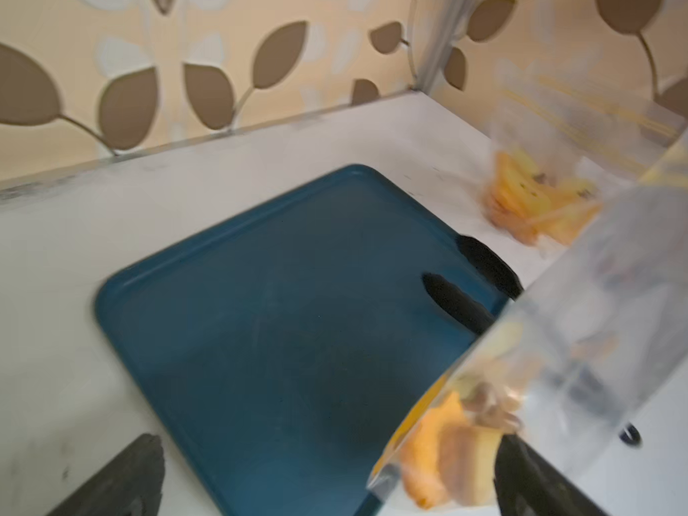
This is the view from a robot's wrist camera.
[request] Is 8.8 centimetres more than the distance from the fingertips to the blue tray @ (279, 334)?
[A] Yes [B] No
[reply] B
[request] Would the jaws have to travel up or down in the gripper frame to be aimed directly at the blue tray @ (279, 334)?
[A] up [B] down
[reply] B
